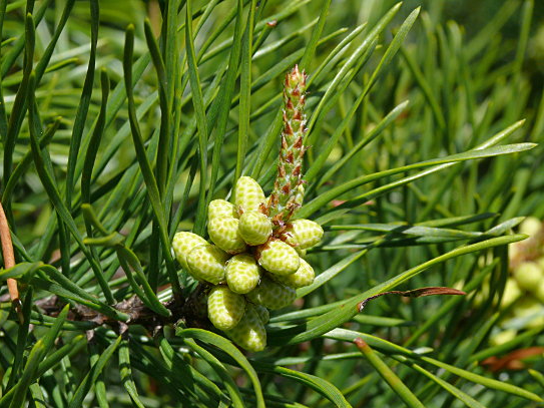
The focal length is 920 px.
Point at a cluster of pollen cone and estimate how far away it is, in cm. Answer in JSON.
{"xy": [256, 240], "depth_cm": 17.2}
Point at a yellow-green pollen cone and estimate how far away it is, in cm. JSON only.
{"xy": [272, 295], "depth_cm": 18.0}
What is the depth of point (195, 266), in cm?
17.5
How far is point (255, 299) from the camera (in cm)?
18.1
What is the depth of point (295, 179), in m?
0.171
